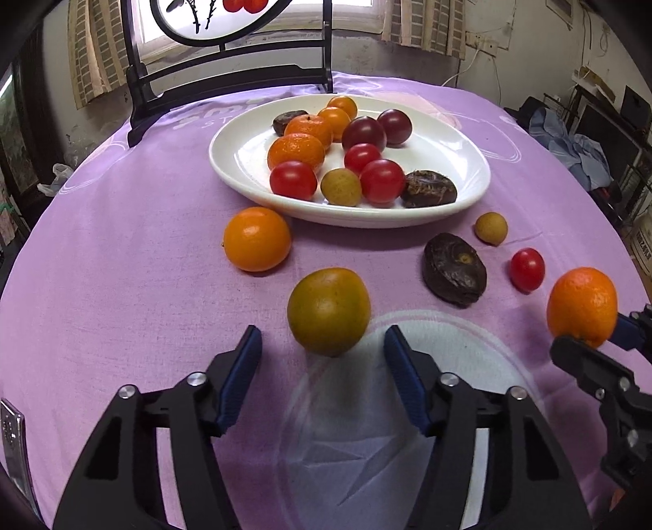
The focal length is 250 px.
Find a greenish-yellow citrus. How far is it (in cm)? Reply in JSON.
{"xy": [328, 311], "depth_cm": 10.0}
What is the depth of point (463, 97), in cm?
38.9
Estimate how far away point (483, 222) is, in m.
0.16
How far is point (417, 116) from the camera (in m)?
0.25
